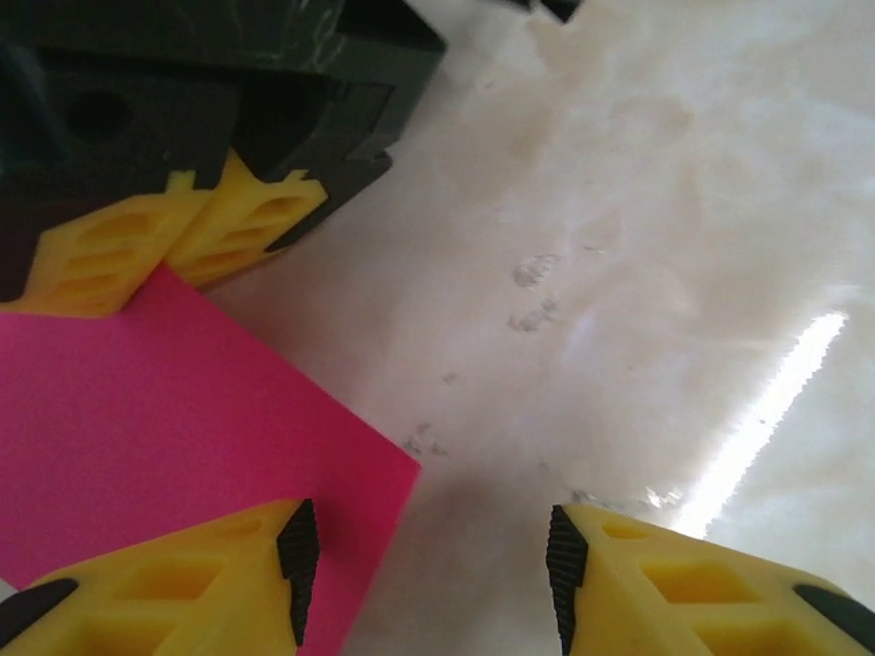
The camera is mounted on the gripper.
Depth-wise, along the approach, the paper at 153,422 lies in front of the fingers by 0.02 m.
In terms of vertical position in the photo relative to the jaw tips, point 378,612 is further down.
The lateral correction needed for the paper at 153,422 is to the left.
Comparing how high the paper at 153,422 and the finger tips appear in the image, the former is higher.
